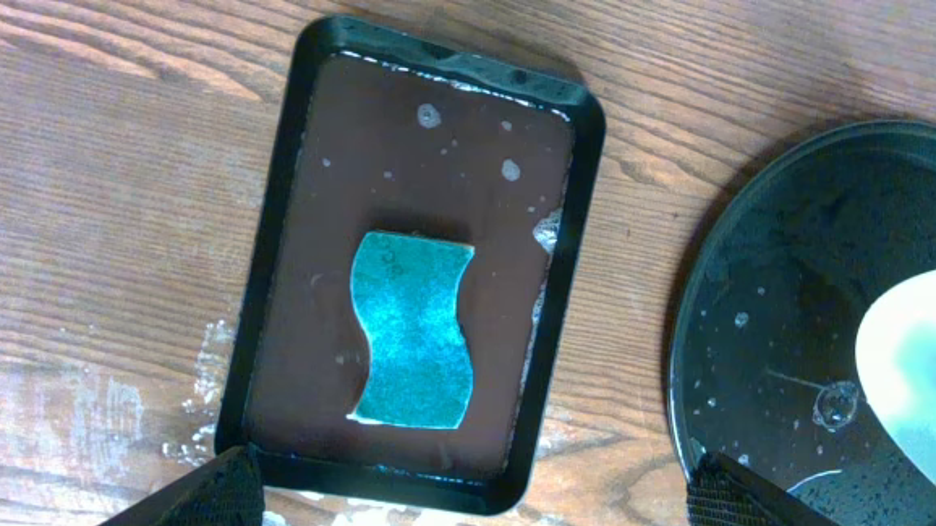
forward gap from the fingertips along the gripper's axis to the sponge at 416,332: 0.225 metres
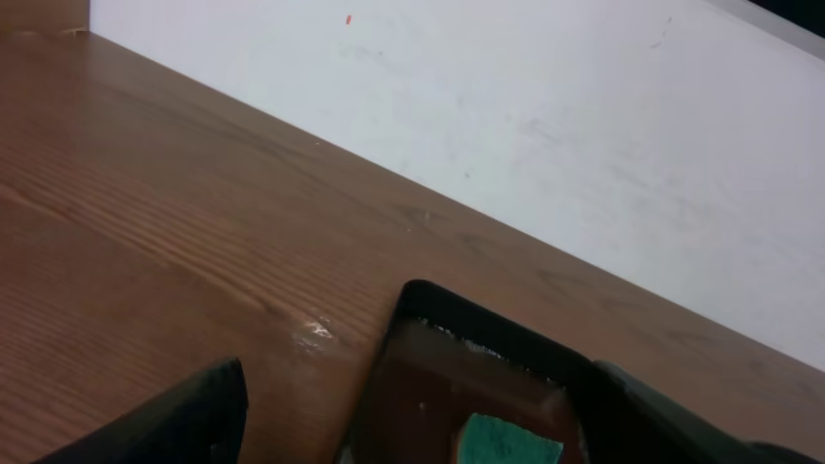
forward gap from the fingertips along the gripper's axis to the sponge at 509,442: 0.109 metres
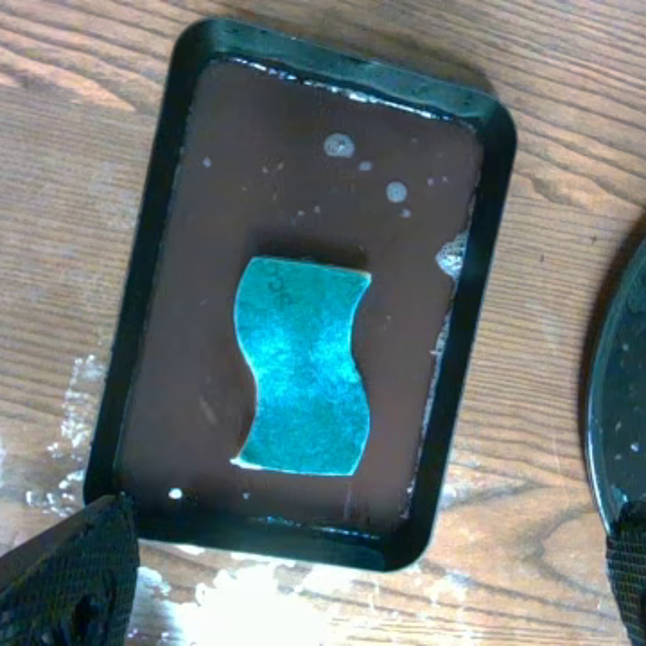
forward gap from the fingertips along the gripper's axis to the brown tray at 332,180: 0.275 metres
